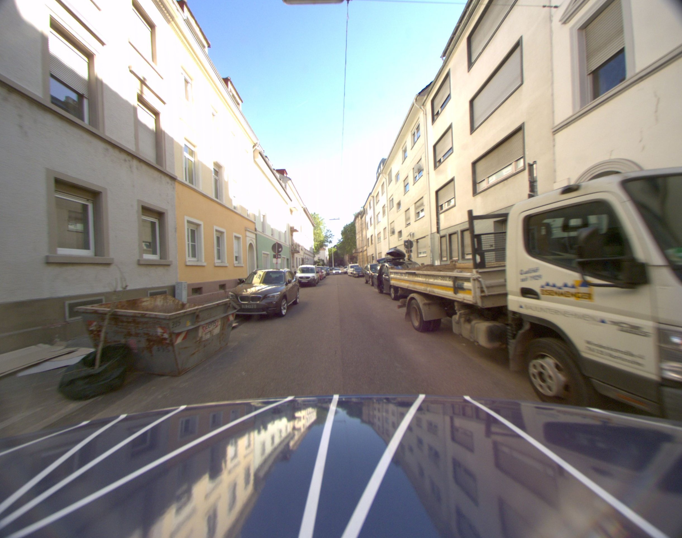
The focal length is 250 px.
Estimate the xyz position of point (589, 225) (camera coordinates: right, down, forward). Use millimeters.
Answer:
(2021, -355, 2114)

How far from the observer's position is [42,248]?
4913 millimetres

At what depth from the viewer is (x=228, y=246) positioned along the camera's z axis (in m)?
13.5

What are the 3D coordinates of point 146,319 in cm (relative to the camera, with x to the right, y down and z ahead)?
(-359, 94, 461)

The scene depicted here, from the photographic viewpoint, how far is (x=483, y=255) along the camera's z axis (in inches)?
139

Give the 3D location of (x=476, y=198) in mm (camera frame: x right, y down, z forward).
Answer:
(5780, -3015, 11031)

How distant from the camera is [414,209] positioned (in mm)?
19906

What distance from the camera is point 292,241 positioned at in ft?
113

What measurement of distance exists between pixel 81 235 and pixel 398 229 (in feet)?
74.2

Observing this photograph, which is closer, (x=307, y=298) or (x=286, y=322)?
(x=286, y=322)

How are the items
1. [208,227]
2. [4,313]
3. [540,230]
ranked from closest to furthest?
[540,230]
[4,313]
[208,227]

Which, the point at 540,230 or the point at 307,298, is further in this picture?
the point at 307,298

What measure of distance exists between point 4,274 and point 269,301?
5013mm

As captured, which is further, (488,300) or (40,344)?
(40,344)

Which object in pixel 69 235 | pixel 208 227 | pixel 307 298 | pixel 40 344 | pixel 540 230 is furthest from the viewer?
pixel 307 298

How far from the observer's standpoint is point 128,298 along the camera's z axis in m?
6.92

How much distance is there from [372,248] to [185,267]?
33867 mm

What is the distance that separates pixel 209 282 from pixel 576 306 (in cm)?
1224

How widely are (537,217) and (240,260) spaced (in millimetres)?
15183

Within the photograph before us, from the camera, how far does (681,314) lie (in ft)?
5.18

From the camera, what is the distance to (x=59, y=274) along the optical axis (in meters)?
5.22

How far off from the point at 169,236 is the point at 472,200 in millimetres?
12229

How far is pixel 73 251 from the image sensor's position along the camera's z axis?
6.15 metres
